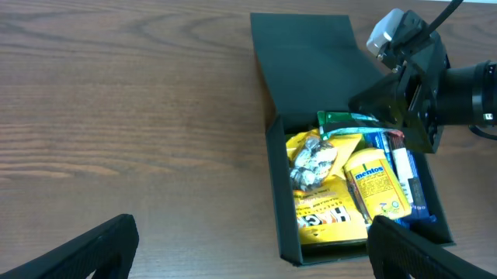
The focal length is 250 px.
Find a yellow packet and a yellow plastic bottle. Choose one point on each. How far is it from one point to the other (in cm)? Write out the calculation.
Yellow packet: at (330, 219), depth: about 30.6 cm
Yellow plastic bottle: at (380, 196), depth: about 30.7 cm
Difference across the image: about 6.8 cm
Depth difference = 30.7 - 30.6 = 0.1 cm
Distance = sqrt(difference across the image^2 + depth difference^2) = sqrt(6.8^2 + 0.1^2) = 6.8 cm
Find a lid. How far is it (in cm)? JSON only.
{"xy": [318, 70], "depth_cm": 40.5}
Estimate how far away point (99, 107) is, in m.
0.377
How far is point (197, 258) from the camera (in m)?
0.332
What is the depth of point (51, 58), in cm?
39.1
